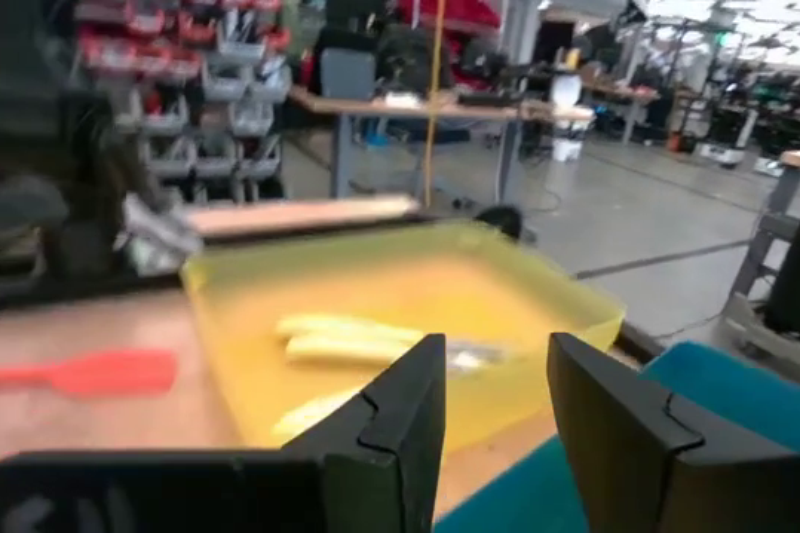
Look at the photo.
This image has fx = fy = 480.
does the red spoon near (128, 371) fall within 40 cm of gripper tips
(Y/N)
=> Y.
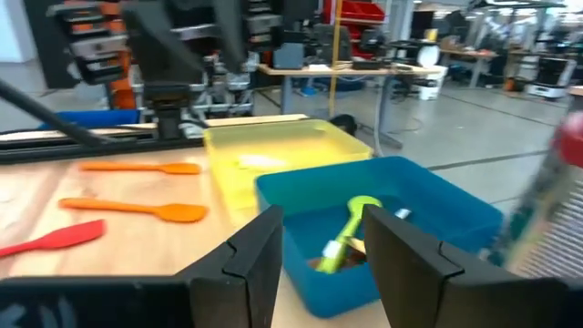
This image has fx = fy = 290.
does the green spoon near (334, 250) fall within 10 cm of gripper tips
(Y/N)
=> N.
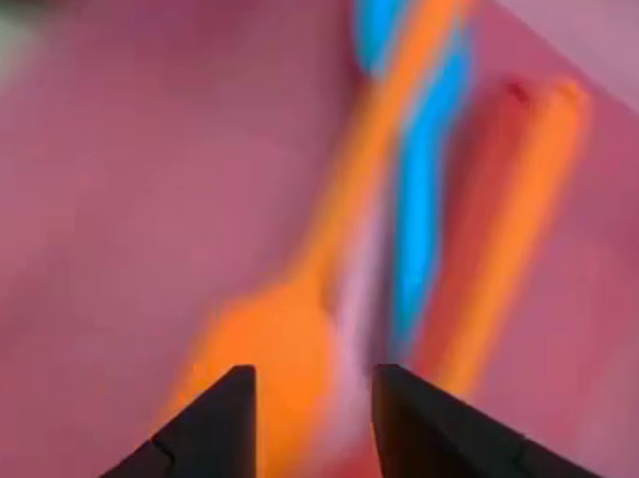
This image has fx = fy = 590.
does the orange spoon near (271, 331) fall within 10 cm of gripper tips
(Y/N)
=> Y.
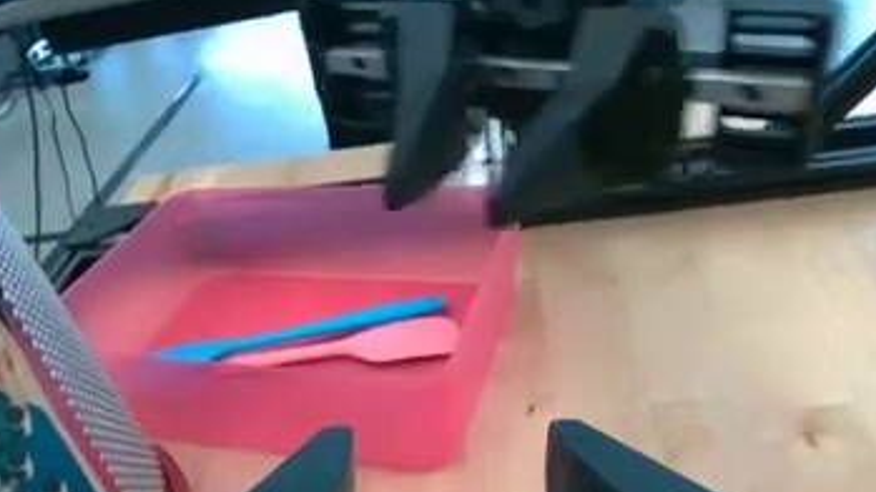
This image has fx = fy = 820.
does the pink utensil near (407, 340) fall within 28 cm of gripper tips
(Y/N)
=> N.
